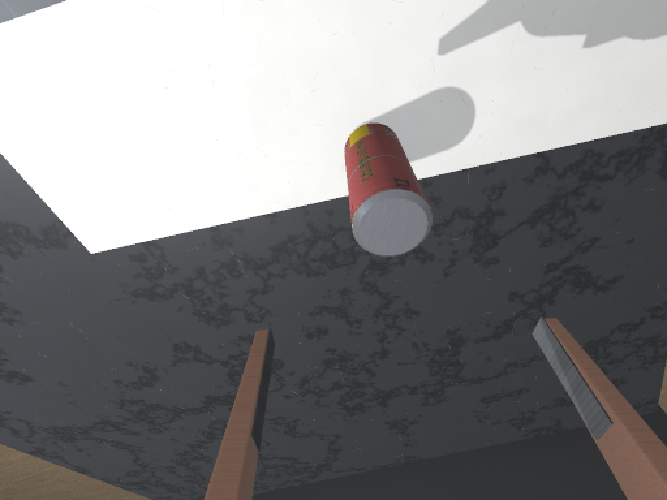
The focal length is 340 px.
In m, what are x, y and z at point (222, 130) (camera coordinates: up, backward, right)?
(0.110, -0.312, -0.103)

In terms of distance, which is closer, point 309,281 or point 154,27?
point 154,27

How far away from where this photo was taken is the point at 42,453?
2.448 feet

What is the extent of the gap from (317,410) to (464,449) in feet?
1.258

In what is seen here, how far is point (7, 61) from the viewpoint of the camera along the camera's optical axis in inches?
10.80

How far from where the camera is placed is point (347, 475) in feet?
2.811

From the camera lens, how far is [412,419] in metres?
0.675

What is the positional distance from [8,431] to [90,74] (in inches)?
31.07

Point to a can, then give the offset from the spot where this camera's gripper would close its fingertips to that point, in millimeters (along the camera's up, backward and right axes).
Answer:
(384, 193), offset (64, -87, 6)

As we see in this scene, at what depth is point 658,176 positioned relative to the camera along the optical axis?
0.349m

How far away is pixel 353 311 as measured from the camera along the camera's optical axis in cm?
47.1

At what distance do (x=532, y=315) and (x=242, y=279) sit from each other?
0.407 metres

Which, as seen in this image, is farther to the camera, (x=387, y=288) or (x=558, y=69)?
(x=387, y=288)

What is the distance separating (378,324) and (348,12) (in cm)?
37.6

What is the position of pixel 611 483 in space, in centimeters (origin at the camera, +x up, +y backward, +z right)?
(-43.7, -63.0, 52.0)

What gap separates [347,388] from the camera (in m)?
0.597

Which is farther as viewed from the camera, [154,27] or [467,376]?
[467,376]

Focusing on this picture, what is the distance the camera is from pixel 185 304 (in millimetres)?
456
